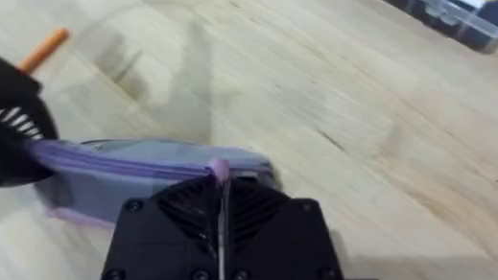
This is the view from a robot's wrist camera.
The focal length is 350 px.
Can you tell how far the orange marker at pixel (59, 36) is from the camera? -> 16.0 in
